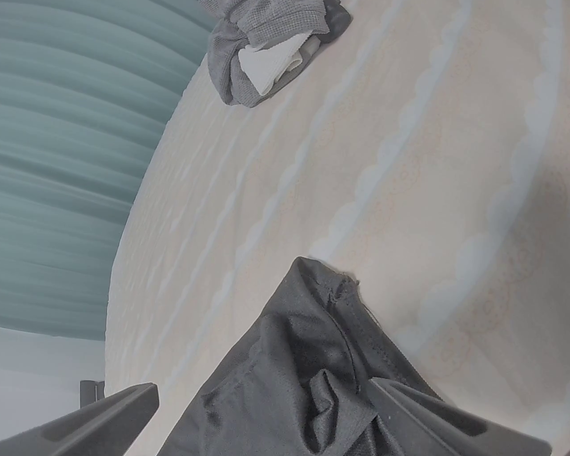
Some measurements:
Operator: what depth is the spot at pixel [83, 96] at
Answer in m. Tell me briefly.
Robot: Around 0.932 meters.
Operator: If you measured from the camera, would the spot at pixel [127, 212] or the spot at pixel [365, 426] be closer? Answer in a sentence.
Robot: The spot at pixel [365, 426] is nearer.
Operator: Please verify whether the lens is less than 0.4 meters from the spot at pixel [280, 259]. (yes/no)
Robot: Yes
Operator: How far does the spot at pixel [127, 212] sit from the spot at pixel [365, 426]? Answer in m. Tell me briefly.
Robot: Estimated: 1.751 meters.
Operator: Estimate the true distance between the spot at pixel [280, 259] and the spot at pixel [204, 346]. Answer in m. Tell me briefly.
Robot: ~0.137 meters
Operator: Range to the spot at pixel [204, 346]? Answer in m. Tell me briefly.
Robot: Somewhere near 0.217 meters.
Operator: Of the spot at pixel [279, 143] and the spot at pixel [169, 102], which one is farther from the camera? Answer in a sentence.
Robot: It's the spot at pixel [169, 102].
